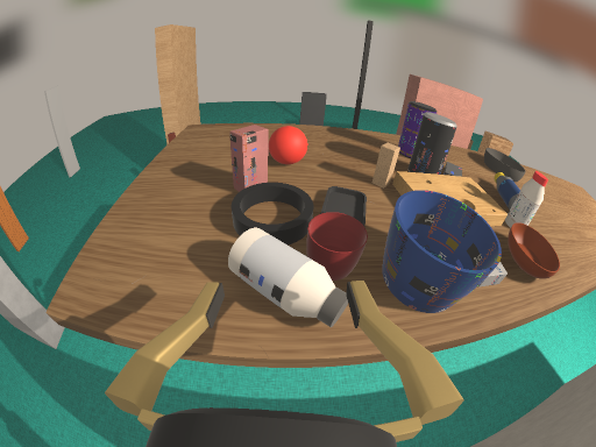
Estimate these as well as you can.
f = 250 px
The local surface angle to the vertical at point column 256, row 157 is 0 degrees.
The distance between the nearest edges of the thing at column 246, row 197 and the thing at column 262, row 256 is 1.1 cm.
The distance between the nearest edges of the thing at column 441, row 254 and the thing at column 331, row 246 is 2.1 cm.
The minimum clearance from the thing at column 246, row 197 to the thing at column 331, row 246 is 1.8 cm.
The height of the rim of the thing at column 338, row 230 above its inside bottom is 4.3 cm.
